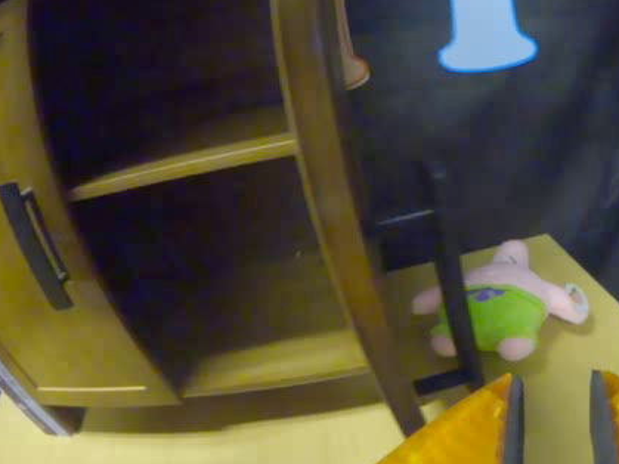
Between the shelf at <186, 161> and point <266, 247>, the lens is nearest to the shelf at <186, 161>.
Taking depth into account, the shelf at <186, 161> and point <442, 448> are 37.4 centimetres apart.
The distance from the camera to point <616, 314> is 55.6 centimetres.
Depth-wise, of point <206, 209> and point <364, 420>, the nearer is point <364, 420>.
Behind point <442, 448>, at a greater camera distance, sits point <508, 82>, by 66.7 centimetres.
